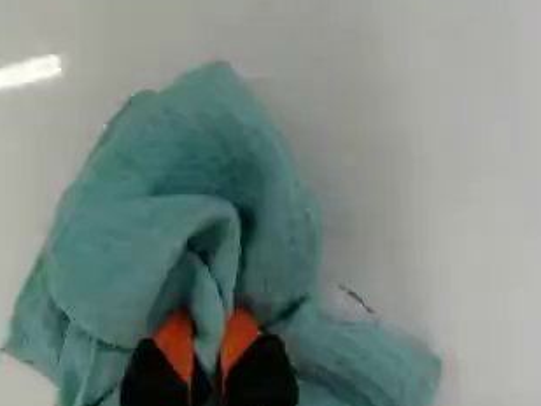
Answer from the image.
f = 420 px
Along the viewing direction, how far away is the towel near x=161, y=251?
roughly 138 mm
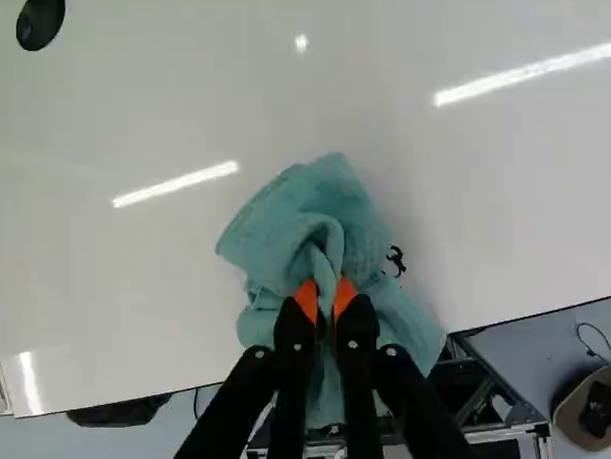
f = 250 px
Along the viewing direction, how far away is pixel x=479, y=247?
roughly 209 mm
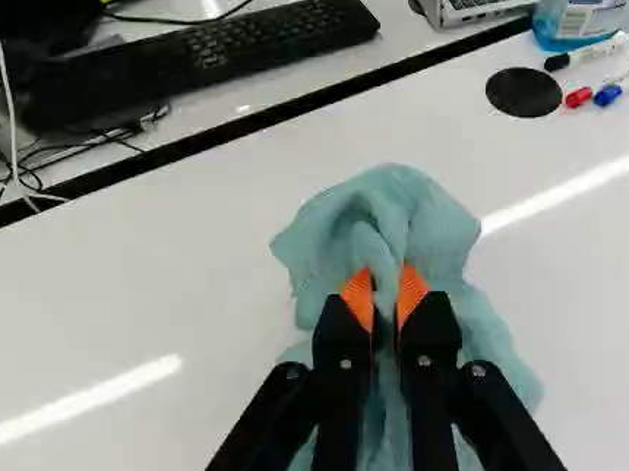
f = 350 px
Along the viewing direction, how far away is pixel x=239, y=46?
roughly 464 mm
